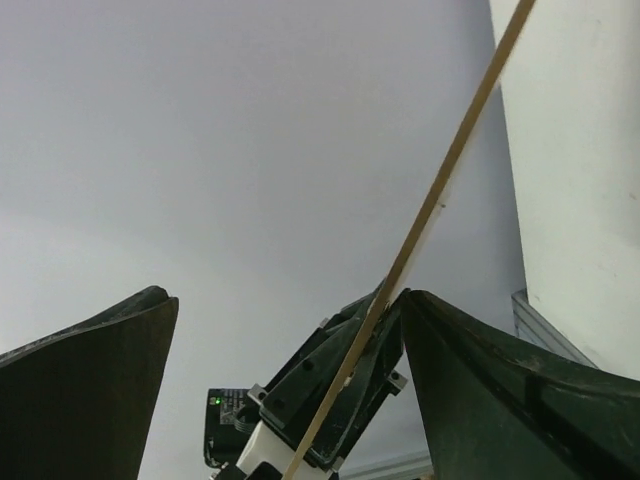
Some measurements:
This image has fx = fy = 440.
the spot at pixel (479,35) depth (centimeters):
59.6
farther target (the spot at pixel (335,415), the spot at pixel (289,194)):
spot at pixel (289,194)
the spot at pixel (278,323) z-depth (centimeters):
72.2
